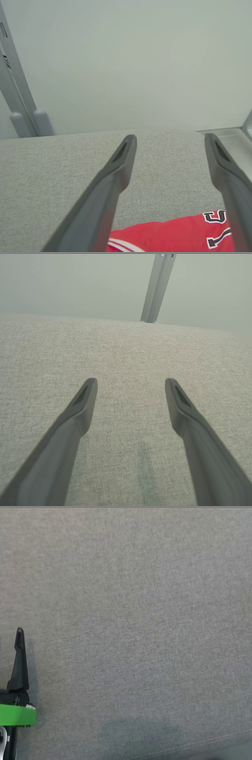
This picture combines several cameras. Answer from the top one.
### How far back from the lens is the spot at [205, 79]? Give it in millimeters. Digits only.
647

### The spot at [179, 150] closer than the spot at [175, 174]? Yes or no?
No.

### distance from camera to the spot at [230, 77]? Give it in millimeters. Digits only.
654

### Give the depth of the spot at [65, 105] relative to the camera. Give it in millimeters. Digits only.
645

